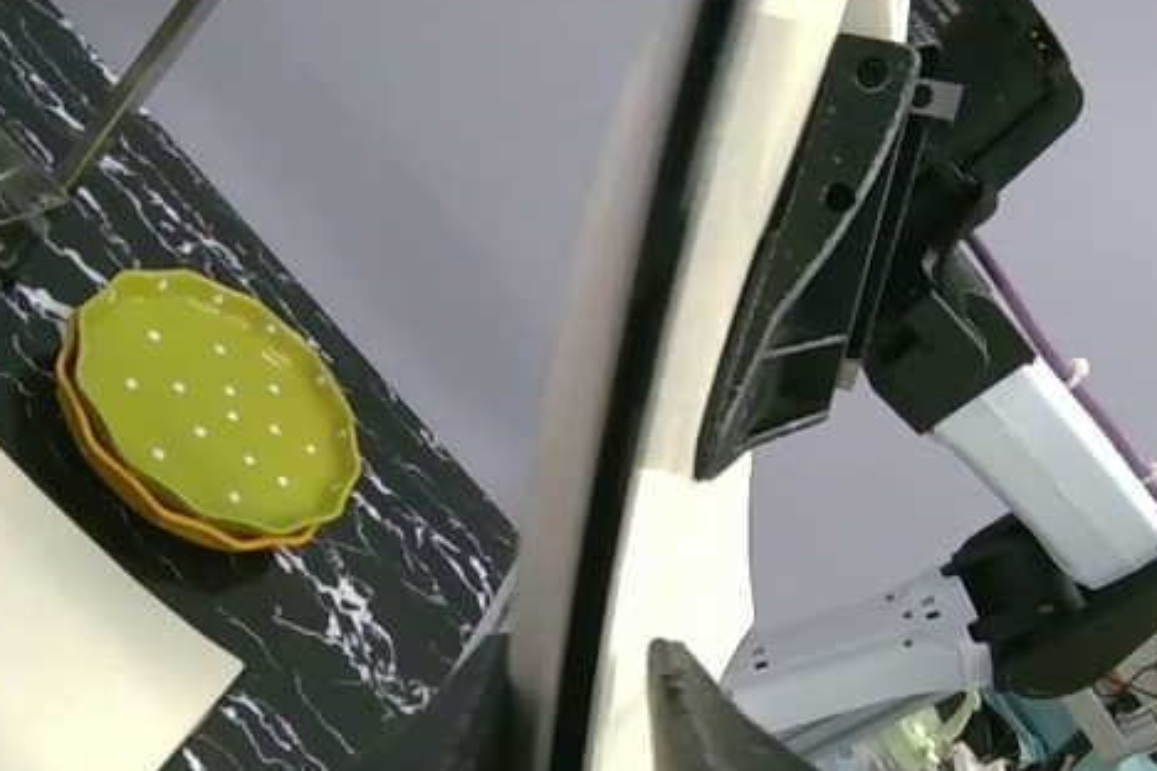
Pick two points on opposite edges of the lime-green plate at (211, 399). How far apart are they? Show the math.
Real size ≈ 19.3 cm
Edges: (83, 309), (350, 493)
Size in the image = √((350 - 83)² + (493 - 309)²) = 324 px
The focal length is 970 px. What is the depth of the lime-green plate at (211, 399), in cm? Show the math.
Depth = focal length × real size / size in the image = 970 × 19.3 / 324 = 57.8 cm
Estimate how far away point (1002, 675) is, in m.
0.547
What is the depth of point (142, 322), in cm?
59.9
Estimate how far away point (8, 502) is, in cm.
48.0
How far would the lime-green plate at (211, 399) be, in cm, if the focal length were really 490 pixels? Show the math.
Depth = focal length × real size / size in the image = 490 × 19.3 / 324 = 29.2 cm
